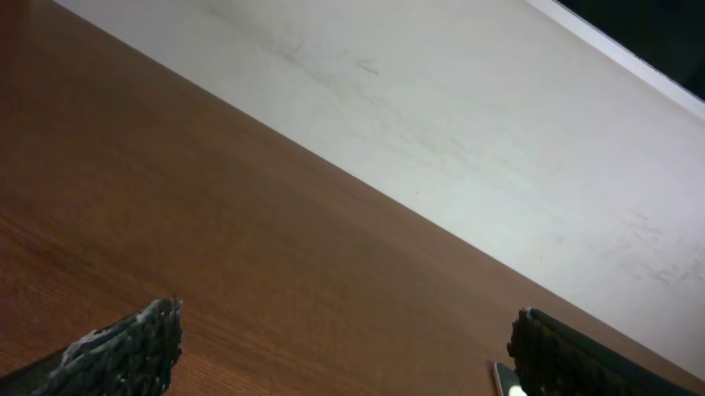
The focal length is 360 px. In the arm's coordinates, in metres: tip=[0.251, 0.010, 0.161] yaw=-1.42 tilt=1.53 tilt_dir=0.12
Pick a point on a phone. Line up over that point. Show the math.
Phone: pixel (505, 375)
Spot straight below the gripper: below the image
Gap right in the image: about 0.296 m
Gap up in the image: about 0.190 m
Image right, in the arm's axes = (cos(yaw), sin(yaw)) = (cos(-1.42), sin(-1.42)) = (0.150, -0.989)
Image up, in the arm's axes = (-sin(yaw), cos(yaw)) = (0.989, 0.150)
Move = gap right * image right + gap up * image up = 0.296 * (0.150, -0.989) + 0.190 * (0.989, 0.150) = (0.232, -0.264) m
Goal = tip + move = (0.251, 0.010) + (0.232, -0.264) = (0.483, -0.254) m
Length of the move = sqrt(0.232^2 + (-0.264)^2) = 0.351 m
Lined up already (within 0.02 m)? 0.351 >= 0.02, so no
